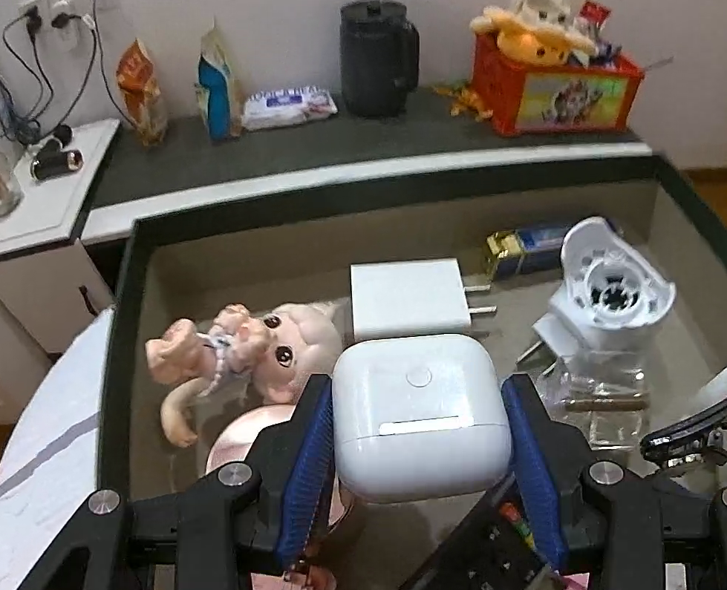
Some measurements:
What is the distance between the camera and the point at (568,372)? Use a full sentence. The camera is separated from the point at (568,372) by 171 millimetres.
Distance of the point at (568,372) relative to the point at (380,286)? Use a full sentence. Measured in 3D, the distance from the point at (380,286) to the point at (568,372) is 88 millimetres.
Measure the straight-line distance from the point at (613,372) to the point at (695,112). Use a full sentence. The distance of the point at (613,372) from the point at (695,112) is about 1492 millimetres.
What distance separates the point at (463,189) from the camera? Use a full sentence. The point at (463,189) lies at roughly 208 millimetres from the camera.
hey which is further back, the point at (573,479) or the point at (613,372)
Use a full sentence. Between the point at (573,479) and the point at (613,372), the one lying at greater depth is the point at (613,372).
Give the depth of the point at (206,105) relative to the camera. Use a full sentence. The picture puts the point at (206,105) at a depth of 796 millimetres.
